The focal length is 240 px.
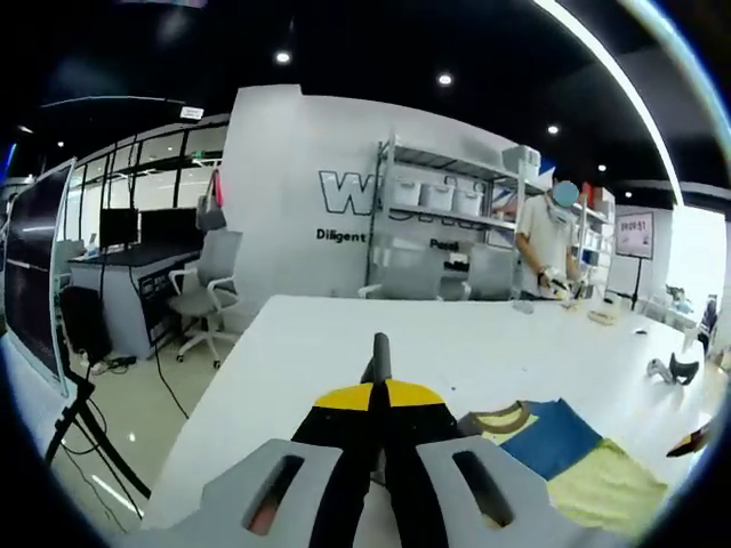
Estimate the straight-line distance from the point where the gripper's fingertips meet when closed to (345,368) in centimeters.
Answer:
39.9

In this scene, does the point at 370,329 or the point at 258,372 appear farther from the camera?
the point at 370,329

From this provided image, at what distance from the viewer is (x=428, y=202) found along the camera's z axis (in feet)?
6.879

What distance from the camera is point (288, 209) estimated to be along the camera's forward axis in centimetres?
236.5

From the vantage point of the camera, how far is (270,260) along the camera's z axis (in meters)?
2.342

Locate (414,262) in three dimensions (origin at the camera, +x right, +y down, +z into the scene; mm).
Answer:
(348, -91, 1965)

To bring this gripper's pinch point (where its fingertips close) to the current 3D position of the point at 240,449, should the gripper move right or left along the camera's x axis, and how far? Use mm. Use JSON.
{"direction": "left", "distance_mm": 177}

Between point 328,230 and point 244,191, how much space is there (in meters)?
0.987

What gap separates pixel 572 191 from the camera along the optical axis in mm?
1021

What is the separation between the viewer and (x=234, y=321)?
2147 mm

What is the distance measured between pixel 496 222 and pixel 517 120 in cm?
172.7

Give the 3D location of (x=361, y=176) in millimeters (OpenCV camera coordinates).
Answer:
(-108, -1042, 2470)

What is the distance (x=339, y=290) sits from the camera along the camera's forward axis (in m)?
2.645

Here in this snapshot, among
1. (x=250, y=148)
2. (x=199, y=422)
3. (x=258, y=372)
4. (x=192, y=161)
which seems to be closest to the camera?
(x=199, y=422)

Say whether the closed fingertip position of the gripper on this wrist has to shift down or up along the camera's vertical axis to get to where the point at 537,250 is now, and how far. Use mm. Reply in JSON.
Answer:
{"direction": "up", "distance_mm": 190}

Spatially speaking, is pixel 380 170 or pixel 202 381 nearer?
pixel 202 381

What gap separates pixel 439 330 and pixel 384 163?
7.178ft

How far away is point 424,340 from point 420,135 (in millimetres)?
2602

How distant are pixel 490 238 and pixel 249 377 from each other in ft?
10.159

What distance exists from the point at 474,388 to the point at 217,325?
7.472 ft

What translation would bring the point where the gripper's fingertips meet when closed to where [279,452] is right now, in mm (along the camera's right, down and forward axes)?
(-22, -2, -76)

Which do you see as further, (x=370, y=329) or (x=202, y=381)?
(x=202, y=381)

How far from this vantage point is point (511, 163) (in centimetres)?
241.4

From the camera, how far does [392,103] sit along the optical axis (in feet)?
7.672

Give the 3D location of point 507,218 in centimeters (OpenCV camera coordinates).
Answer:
(161.5, -64.6, 250.2)

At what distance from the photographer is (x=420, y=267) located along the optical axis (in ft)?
6.374

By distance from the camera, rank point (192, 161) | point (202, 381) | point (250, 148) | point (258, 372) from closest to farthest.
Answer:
point (258, 372) → point (202, 381) → point (250, 148) → point (192, 161)
